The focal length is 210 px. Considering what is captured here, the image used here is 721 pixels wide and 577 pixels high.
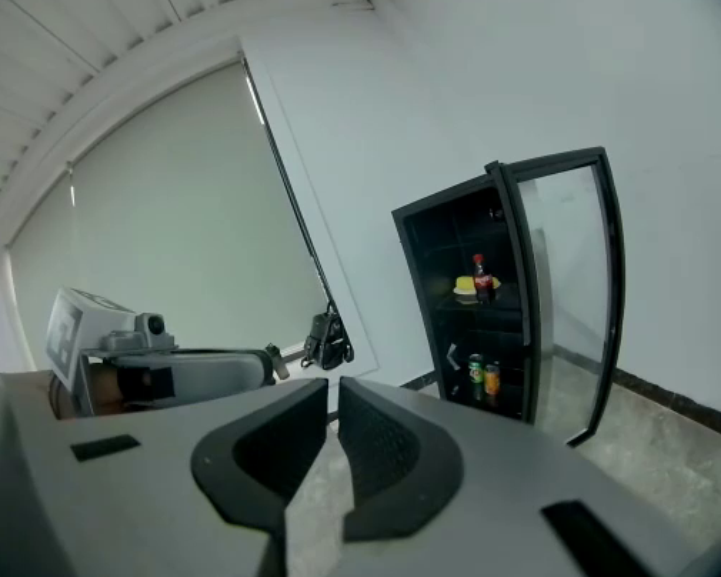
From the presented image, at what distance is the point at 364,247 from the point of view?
1.119 metres

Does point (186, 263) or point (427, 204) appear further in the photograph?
point (186, 263)

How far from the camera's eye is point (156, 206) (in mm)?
1036

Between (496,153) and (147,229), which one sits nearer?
(496,153)

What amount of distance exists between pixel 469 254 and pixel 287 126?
44.83 inches

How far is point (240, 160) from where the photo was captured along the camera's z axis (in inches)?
44.31

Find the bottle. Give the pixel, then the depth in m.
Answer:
(483, 279), 0.647 m

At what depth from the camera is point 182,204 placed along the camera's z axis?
1083 mm

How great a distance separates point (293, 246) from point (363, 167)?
629 mm

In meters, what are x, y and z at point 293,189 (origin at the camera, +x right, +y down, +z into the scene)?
(-0.345, -0.518, 1.022)

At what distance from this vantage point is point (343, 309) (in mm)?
1162

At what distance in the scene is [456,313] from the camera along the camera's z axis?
0.874 meters

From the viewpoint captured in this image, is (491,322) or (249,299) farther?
(249,299)

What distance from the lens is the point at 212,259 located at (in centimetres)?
119.1

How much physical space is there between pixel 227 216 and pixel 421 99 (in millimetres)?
1413

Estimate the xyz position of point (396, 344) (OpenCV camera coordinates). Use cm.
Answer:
(20.8, 32.7, 123.8)

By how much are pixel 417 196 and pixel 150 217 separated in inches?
68.72

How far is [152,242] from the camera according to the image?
107.0 cm
